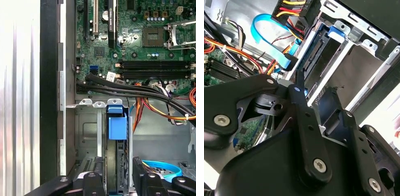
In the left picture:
> What distance separates the disk at 117,149 from the camera in centimeters? A rough figure will do. Just the number.
19
> Would you say the motherboard at 141,45 sits under 20 cm away from the camera?
no
> In this picture, how far from the camera is the spot at pixel 18,67 in centimeters? A rough figure will do. Just the number.
36
> How far from the camera would you say the spot at pixel 7,89 is in centimeters? A rough figure will do. Just the number.
37
> Does the spot at pixel 47,78 lie farther from the camera than the spot at pixel 137,36?
no
> distance from camera to the spot at pixel 151,158 in centimeters? A rough figure will do. Just the number.
34
> What's the z-distance of the spot at pixel 33,180 from the camera in centimeters? A rough figure will do. Just the number.
36
